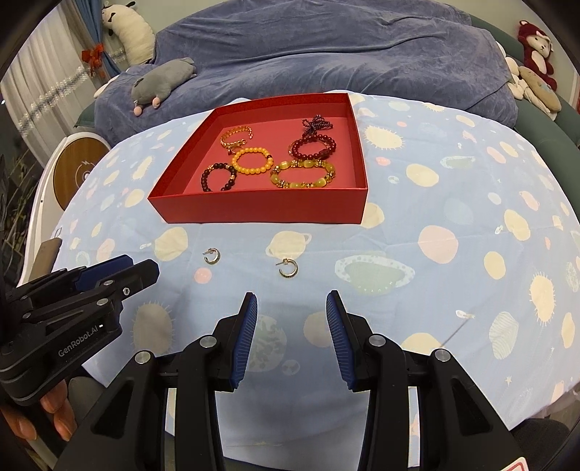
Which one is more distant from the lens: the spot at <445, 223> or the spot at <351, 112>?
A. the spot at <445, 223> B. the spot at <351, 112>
B. the spot at <351, 112>
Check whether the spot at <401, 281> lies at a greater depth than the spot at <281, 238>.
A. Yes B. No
B. No
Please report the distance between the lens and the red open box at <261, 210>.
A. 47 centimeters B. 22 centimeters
B. 22 centimeters
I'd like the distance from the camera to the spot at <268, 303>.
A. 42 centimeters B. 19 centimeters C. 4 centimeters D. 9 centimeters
B. 19 centimeters
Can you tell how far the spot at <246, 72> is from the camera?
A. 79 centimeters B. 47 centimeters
A. 79 centimeters
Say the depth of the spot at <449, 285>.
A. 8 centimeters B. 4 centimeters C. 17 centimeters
C. 17 centimeters
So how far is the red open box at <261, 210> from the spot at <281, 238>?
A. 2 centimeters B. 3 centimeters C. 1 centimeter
B. 3 centimeters
